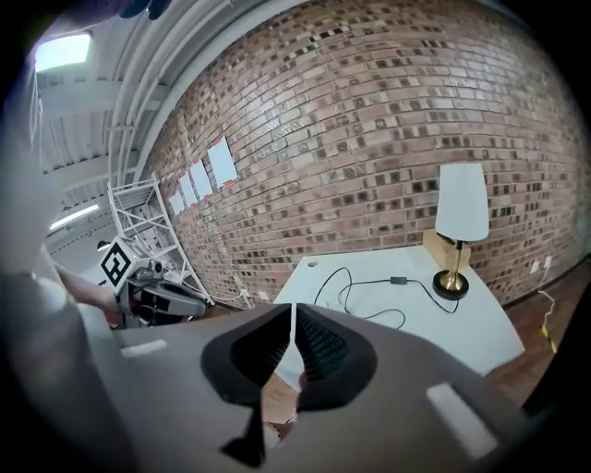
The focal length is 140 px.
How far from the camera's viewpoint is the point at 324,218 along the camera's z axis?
2.339 ft

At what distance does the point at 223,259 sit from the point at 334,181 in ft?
3.79

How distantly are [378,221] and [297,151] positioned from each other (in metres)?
0.52

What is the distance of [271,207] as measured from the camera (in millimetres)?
810

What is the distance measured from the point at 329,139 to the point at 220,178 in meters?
0.76

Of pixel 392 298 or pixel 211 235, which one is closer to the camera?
pixel 392 298

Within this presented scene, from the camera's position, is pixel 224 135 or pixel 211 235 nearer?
pixel 224 135

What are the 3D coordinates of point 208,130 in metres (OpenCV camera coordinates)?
(-0.618, -0.744, 0.764)

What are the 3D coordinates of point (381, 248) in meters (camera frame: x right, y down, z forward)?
(0.452, 0.070, 0.651)

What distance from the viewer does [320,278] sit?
60.1 centimetres

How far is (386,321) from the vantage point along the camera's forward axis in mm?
316

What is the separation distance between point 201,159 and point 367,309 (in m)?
1.34

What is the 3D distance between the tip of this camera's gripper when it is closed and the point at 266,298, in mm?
1228

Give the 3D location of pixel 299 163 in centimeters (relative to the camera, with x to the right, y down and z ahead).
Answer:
(2.5, -35.2, 65.1)

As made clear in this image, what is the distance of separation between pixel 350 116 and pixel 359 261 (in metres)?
0.67

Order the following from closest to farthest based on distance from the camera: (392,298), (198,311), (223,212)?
(198,311)
(392,298)
(223,212)

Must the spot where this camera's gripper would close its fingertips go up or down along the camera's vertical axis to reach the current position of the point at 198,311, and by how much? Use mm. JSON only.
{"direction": "down", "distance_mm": 70}

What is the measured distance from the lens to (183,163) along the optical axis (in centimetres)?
97.5

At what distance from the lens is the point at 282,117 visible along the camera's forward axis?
58.5 cm

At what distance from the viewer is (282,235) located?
85.6cm

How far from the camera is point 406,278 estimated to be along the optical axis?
397 millimetres

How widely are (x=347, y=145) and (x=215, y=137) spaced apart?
2.795 feet

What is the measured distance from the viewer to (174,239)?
144.7 centimetres

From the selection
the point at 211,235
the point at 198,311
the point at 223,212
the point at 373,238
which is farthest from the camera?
the point at 211,235

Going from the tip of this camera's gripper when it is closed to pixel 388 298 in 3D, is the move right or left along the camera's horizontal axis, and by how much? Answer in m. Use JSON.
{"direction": "right", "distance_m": 0.313}

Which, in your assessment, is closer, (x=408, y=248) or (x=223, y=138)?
(x=408, y=248)

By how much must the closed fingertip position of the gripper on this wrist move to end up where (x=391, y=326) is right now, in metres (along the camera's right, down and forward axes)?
(0.273, 0.199, 0.187)
